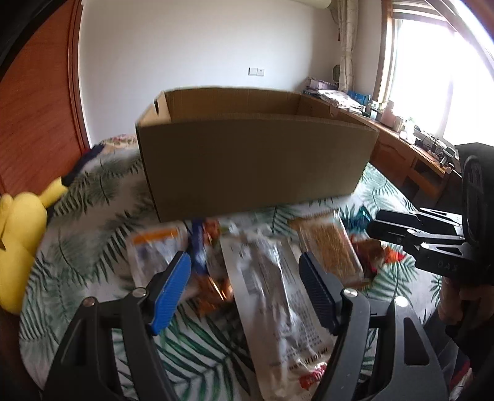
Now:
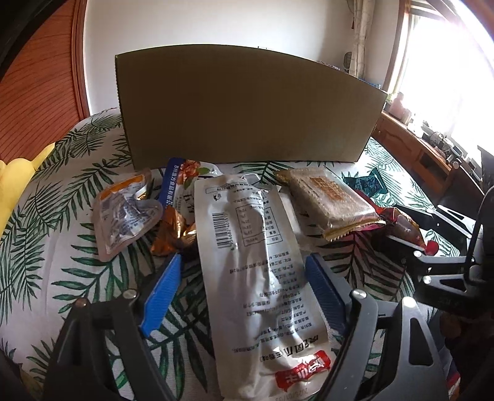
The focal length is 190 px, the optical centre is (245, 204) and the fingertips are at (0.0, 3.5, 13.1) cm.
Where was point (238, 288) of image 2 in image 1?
[268, 323]
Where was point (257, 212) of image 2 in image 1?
[275, 265]
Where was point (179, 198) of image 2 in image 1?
[210, 258]
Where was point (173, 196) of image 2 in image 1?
[205, 256]
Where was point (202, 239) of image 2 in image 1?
[236, 290]
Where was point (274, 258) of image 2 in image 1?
[291, 297]
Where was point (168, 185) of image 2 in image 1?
[198, 245]
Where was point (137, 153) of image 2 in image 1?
[162, 211]
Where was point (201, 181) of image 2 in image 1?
[226, 240]
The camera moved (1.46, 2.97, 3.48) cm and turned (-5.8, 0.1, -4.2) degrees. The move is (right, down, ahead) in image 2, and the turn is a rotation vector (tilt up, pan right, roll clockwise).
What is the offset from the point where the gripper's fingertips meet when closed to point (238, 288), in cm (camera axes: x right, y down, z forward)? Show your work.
Match in image 1: (268, 323)
Lens distortion: too large to triangulate
Depth by eye ≈ 9.7 cm
Right of the camera ≈ -0.4 cm
Down from the camera ≈ 4.6 cm
From the fingertips = (right, down, depth) − fingertips = (-0.4, 4.6, 9.7) − (0.0, 3.5, 13.1) = (-0.4, 1.1, -3.4) cm
If I closed now, would that point be between the fingertips? maybe
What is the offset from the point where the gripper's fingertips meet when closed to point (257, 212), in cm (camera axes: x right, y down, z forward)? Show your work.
Match in image 1: (275, 265)
Lens distortion: small
With the camera's turn undone = (275, 265) rotated by (5.8, -0.1, 4.2) degrees = (270, 246)
Disparity in y = 246 − 212 = 34 px
Pixels from centre = 246 − 204 = 42 px
Depth = (focal length × move down − pixels from centre × move ahead) / disparity = (190 × 2.97 − 42 × 3.48) / 34 = (564.3 − 146.16) / 34 = 418.14 / 34 = 12.3 cm
Right of the camera = (x − centre x) × depth / focal length = (257 − 245) × 12.3 / 190 = 0.8 cm
Down from the camera = (y − centre y) × depth / focal length = (212 − 204) × 12.3 / 190 = 0.5 cm
From the fingertips = (right, down, depth) − fingertips = (0.8, 0.5, 12.3) − (0.0, 3.5, 13.1) = (0.8, -3.0, -0.8) cm
If I closed now, would that point be between the fingertips? no
